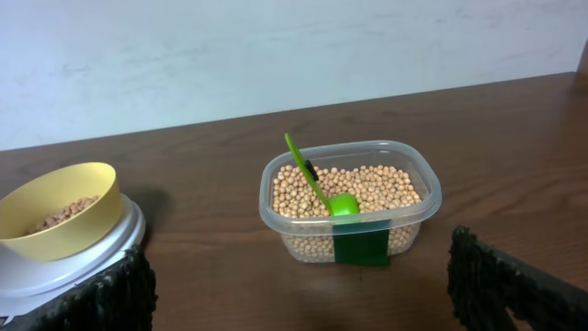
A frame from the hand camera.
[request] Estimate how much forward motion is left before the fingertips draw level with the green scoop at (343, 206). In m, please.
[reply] 0.160 m more.
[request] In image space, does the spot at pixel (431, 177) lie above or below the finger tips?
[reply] The spot at pixel (431, 177) appears above the finger tips in the image.
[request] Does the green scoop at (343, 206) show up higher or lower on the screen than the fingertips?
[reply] In the photo, the green scoop at (343, 206) appears higher than the fingertips.
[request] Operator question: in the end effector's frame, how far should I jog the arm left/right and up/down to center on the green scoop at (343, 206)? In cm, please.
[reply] To center the green scoop at (343, 206) on the tool axis, the gripper moves 4.6 cm right and 7.7 cm down.
